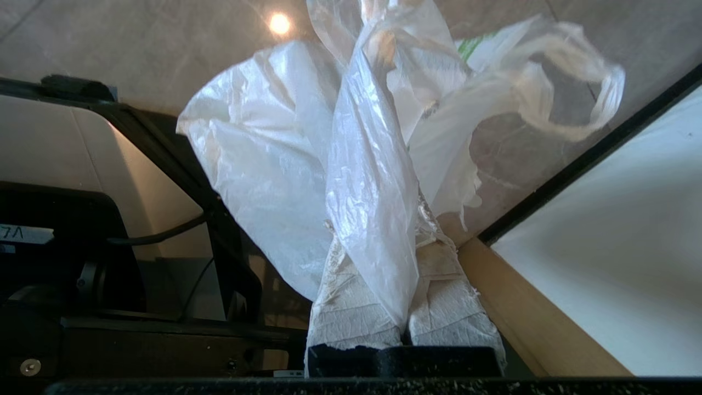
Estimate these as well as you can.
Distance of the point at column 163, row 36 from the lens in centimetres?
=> approx. 58.2 cm
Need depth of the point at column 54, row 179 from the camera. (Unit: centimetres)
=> approx. 38.9 cm
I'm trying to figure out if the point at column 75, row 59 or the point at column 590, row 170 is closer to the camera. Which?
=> the point at column 75, row 59
